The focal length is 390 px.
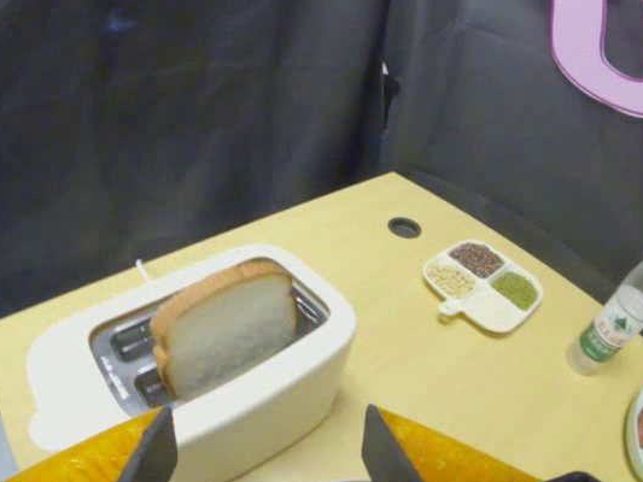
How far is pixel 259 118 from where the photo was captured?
0.728m

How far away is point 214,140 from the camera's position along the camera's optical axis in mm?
703

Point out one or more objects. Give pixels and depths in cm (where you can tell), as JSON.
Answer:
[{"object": "orange mat", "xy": [80, 466], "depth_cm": 7.7}, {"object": "plastic bottle", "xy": [630, 304]}, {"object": "wooden table", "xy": [465, 381], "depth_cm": 39.5}, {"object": "white toaster", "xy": [224, 381]}]

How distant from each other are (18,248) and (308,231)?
0.533 meters

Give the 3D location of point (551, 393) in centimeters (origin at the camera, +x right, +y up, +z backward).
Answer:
(28.4, -20.2, -38.4)

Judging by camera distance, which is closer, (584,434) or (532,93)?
(584,434)

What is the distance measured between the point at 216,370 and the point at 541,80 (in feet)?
2.296

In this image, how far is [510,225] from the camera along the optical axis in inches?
28.49

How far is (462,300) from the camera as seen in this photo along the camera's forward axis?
1.579ft

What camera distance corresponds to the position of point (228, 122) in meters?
0.698

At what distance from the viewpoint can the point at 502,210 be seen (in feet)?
2.386

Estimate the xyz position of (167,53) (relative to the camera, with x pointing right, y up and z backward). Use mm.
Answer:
(-246, 364, -553)

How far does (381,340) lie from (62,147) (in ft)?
1.948

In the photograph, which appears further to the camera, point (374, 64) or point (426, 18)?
point (374, 64)

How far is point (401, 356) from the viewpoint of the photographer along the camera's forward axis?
419mm

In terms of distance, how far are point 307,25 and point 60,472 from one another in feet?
2.574

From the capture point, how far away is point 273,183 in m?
0.840

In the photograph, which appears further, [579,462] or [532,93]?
[532,93]
